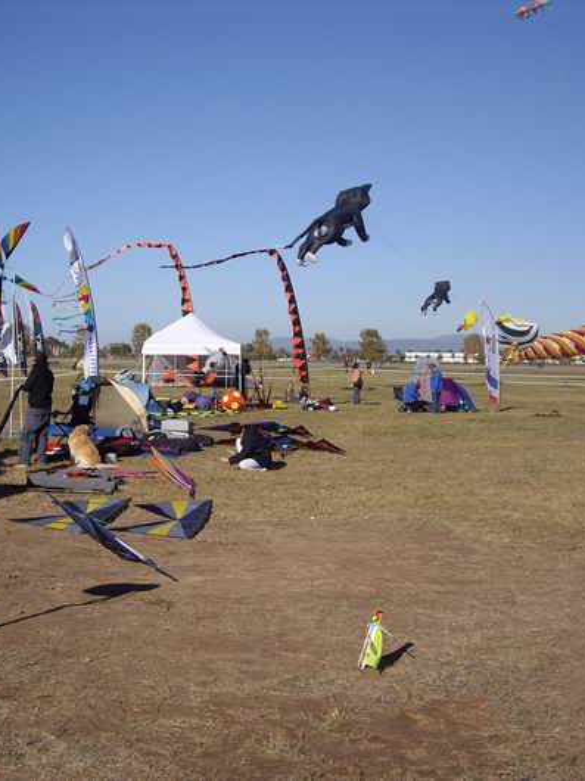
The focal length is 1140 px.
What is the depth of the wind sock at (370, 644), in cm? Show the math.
Edge pixels: (382, 611), (367, 670)
True size ≈ 33.1 cm
Size in pixels = √((382 − 367)² + (670 − 611)²) = 61 px
Depth = focal length × true size ÷ size in pixels = 1140 × 33.1 ÷ 61 = 618.6 cm
